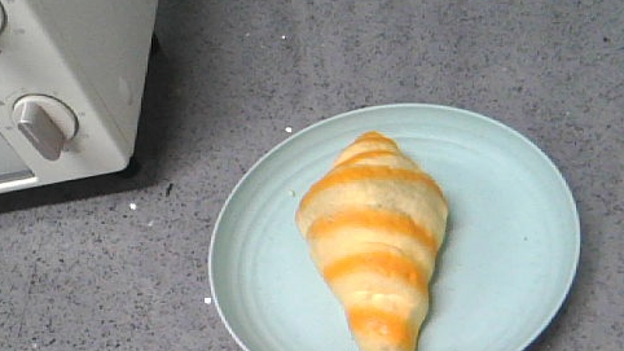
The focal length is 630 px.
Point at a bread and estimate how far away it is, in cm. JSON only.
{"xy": [377, 246], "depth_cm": 32.4}
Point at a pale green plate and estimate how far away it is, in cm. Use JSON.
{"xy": [521, 235], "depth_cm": 35.5}
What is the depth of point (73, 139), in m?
0.40
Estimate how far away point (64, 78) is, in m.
0.36
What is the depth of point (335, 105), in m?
0.46
